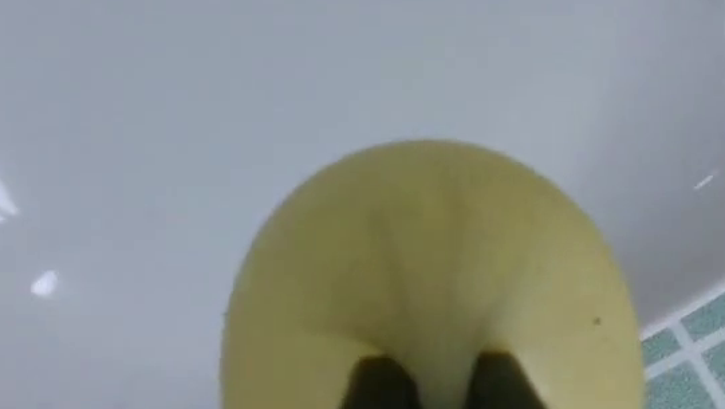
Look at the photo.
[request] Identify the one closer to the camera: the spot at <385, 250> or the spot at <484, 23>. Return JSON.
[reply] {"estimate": "spot at <385, 250>"}
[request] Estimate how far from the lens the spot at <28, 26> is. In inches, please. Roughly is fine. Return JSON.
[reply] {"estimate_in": 11}
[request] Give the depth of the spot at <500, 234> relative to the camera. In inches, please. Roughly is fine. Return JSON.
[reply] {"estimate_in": 5}
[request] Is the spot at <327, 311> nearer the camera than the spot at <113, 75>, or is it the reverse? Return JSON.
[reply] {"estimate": "spot at <327, 311>"}
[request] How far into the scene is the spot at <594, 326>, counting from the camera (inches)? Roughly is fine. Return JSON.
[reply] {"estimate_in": 5}
